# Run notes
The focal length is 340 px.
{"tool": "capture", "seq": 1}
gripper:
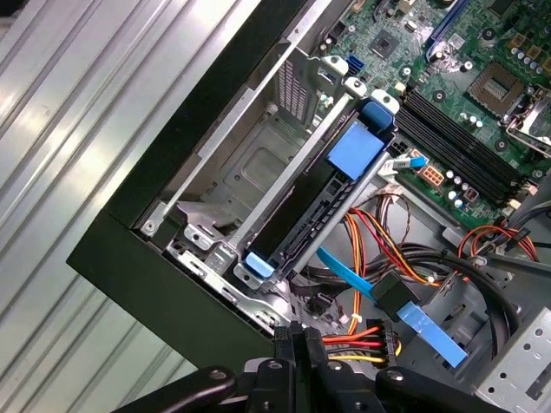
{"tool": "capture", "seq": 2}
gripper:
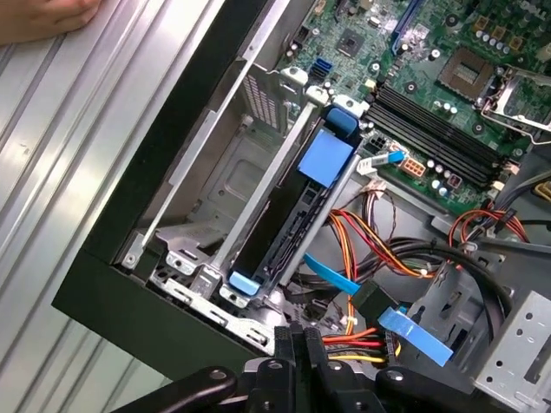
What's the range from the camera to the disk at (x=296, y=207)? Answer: 19.7 cm
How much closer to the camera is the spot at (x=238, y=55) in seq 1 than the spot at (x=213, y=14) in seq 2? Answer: 17.8 cm
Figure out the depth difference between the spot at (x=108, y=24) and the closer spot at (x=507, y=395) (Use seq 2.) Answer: 17.2 cm
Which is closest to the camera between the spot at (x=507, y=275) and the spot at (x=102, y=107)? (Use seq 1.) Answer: The spot at (x=507, y=275)
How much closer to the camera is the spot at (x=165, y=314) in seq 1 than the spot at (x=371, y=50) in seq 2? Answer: 15.4 cm
